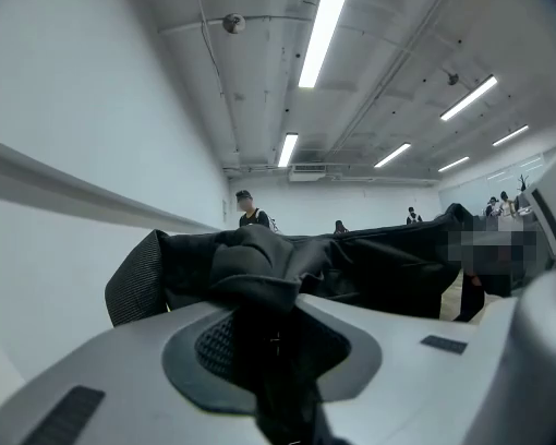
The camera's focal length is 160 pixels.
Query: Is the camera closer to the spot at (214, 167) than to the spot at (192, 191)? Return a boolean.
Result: false
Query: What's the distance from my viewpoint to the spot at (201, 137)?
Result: 2.12 m
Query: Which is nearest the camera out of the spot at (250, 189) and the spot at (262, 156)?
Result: the spot at (262, 156)
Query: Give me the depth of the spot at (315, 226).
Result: 4.34 m
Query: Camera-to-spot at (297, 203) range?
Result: 4.36 m
